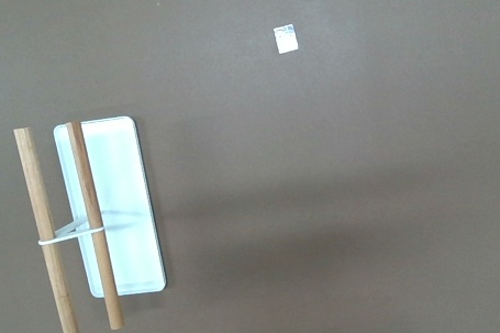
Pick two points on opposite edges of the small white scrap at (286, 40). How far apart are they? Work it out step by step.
Physical size ≈ 3.3 cm
Opposite edges: (282, 25), (289, 52)
Size in the image = √((289 − 282)² + (52 − 25)²) = 28 px
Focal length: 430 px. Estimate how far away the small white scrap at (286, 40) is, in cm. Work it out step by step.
Depth = focal length × physical size / size in the image = 430 × 3.3 / 28 = 50.7 cm
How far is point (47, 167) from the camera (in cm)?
57.1
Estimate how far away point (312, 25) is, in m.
0.525
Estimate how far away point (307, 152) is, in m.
0.554
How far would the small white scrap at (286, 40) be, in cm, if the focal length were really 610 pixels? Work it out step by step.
Depth = focal length × physical size / size in the image = 610 × 3.3 / 28 = 71.9 cm
